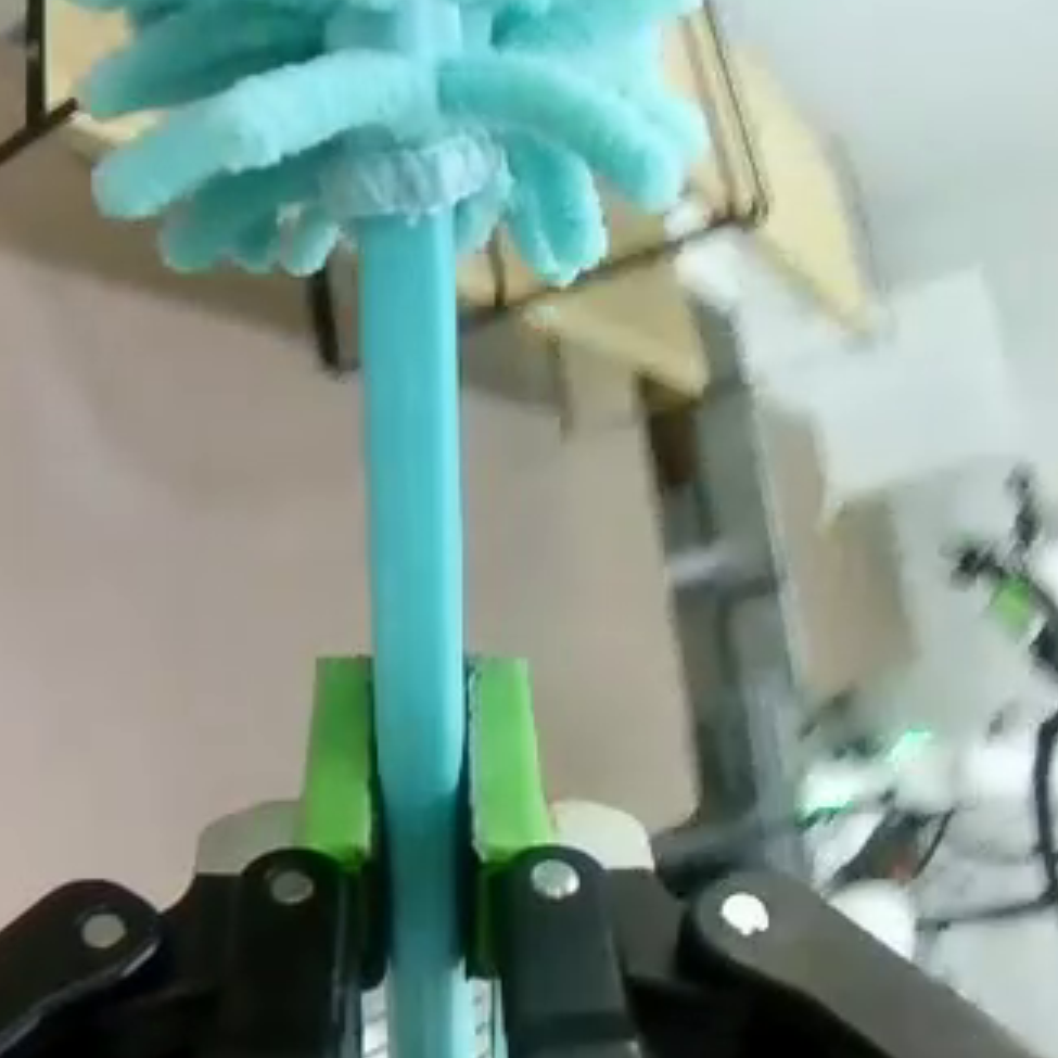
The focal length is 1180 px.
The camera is 52 centimetres above the table.
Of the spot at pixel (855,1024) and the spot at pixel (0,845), the spot at pixel (0,845) is lower.
